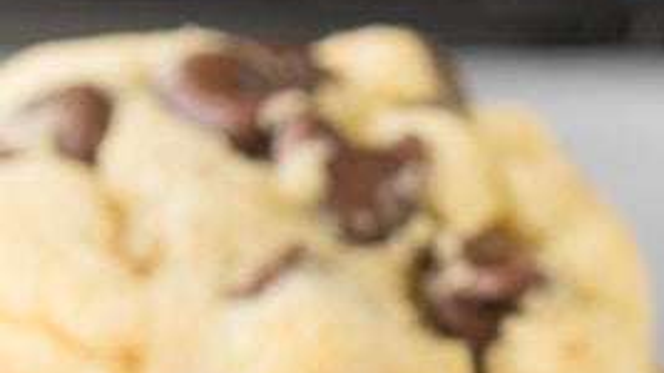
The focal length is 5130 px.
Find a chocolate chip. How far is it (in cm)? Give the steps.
Location: (237, 88)
Endpoints: (162, 100), (319, 70)
Size in pixels = √((319 - 162)² + (100 - 70)²) = 160 px
Actual size ≈ 1.3 cm
Depth = focal length × actual size / size in pixels = 5130 × 1.3 / 160 = 41.7 cm
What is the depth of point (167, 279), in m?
0.395
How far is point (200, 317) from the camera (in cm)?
39.4
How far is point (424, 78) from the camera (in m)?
0.421
